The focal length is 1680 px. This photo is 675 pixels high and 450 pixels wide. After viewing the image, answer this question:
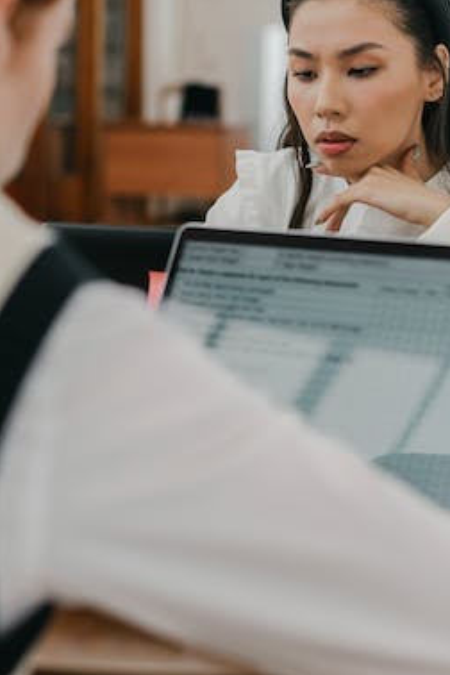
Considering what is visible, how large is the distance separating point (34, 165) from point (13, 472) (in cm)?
915

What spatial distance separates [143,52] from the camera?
10.5 metres

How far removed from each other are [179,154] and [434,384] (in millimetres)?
8612

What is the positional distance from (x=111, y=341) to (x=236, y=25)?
1007cm

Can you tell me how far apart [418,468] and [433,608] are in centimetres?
40

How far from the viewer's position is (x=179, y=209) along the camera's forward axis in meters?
10.3

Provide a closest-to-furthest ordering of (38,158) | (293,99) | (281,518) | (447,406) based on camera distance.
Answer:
(281,518), (447,406), (293,99), (38,158)

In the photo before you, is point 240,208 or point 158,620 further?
point 240,208

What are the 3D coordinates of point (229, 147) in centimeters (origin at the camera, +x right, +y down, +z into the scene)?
(3, -110, 972)

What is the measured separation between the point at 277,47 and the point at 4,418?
9.83m

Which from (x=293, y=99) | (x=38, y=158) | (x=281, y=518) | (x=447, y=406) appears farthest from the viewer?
(x=38, y=158)

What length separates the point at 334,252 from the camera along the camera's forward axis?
1138 millimetres

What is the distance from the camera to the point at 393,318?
1.11 meters

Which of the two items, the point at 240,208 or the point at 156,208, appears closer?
the point at 240,208

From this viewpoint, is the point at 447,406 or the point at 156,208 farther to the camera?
the point at 156,208

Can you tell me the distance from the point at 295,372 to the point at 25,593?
1.54ft

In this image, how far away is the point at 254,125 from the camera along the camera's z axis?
34.4 ft

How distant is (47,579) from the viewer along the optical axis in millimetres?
705

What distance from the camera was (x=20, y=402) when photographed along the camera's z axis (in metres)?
0.69

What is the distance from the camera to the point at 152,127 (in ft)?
31.7

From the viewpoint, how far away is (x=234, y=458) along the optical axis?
0.70 meters

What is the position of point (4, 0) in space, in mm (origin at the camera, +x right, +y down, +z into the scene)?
(-100, -152, 758)

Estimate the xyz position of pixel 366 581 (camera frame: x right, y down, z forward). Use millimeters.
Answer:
(60, 102, 708)
